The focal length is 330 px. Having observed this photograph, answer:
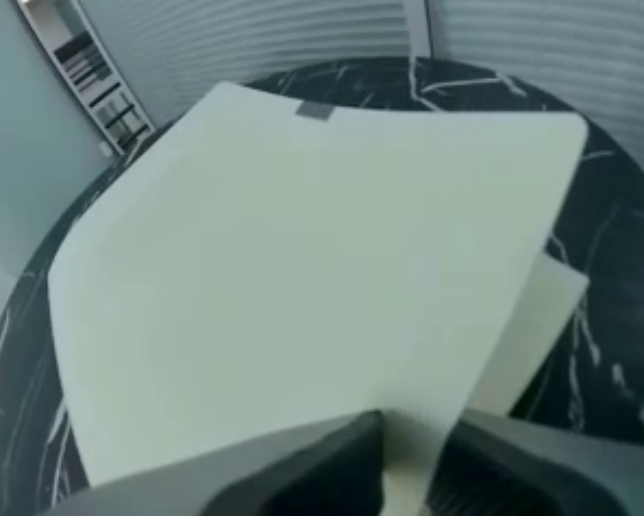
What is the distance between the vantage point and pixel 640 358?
133 millimetres

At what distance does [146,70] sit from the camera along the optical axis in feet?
3.00

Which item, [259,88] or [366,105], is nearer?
[366,105]

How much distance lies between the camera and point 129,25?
2.546ft

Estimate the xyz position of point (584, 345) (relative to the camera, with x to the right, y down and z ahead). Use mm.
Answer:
(153, 54, 154)

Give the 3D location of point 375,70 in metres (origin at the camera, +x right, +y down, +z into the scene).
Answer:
(0.071, -0.278, 0.443)

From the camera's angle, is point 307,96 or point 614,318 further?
point 307,96

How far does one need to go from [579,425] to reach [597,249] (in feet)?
0.41

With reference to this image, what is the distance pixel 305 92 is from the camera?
46.4 centimetres

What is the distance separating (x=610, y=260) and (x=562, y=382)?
0.321ft

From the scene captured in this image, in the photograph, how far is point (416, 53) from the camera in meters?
0.45

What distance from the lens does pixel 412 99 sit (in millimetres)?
366

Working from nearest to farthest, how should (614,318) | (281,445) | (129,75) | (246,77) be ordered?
(281,445)
(614,318)
(246,77)
(129,75)

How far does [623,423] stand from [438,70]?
445 mm

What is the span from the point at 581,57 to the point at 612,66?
44 millimetres

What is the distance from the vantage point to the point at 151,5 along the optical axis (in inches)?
26.59

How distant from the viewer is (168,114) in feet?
3.46

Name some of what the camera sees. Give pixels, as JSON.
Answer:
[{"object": "cover", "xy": [312, 266]}]
